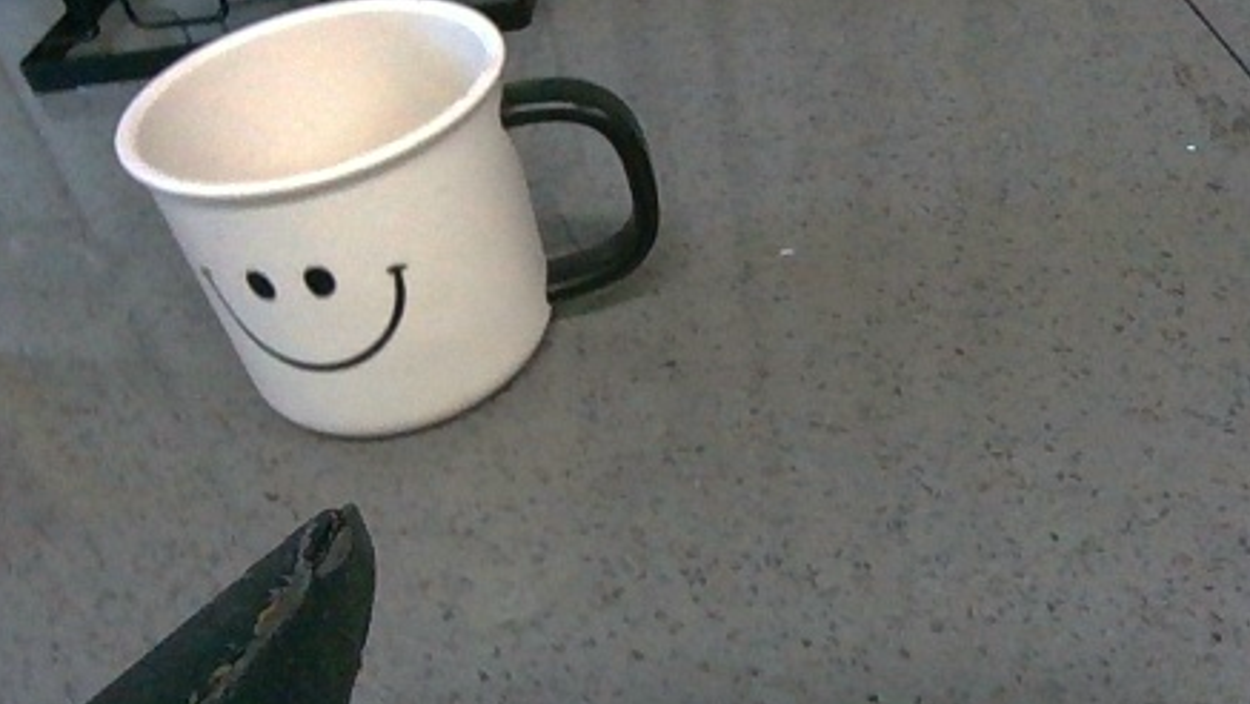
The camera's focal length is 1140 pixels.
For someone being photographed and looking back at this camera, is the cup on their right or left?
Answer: right
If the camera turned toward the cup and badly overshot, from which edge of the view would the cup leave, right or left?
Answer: right
